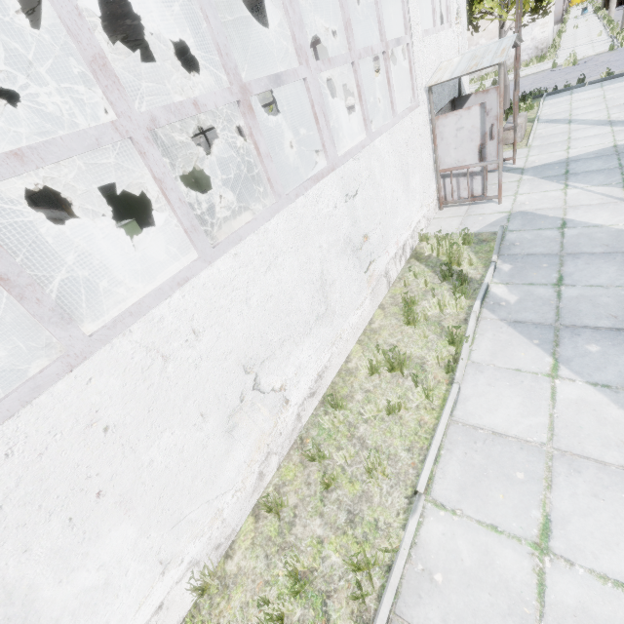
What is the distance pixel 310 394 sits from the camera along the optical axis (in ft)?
15.0

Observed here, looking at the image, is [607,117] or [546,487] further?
[607,117]

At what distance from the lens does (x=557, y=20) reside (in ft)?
92.3

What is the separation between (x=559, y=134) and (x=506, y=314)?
9.72 metres

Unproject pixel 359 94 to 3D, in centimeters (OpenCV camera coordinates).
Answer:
(77, -353, 505)

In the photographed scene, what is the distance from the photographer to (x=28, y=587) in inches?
83.0

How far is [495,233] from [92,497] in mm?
7955

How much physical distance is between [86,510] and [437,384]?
4.00m

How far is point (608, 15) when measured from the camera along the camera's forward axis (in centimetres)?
3122

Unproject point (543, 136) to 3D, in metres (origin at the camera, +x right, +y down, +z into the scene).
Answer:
(7.98, -6.03, 10.76)

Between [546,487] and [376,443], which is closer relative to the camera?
[546,487]

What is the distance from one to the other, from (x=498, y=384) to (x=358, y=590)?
279cm

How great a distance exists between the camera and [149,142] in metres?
2.52

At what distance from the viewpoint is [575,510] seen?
9.27 ft

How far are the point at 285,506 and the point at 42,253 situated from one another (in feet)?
24.9

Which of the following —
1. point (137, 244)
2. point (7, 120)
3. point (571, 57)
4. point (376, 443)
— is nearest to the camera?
point (376, 443)

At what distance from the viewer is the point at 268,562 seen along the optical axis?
3287mm

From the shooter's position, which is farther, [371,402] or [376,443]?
[371,402]

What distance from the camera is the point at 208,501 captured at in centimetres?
325

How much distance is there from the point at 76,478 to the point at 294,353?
8.25 feet

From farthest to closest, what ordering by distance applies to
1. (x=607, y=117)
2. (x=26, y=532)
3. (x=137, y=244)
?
(x=607, y=117), (x=137, y=244), (x=26, y=532)

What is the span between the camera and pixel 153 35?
35.6 feet

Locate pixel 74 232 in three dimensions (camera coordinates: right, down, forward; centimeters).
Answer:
(-569, -190, 748)
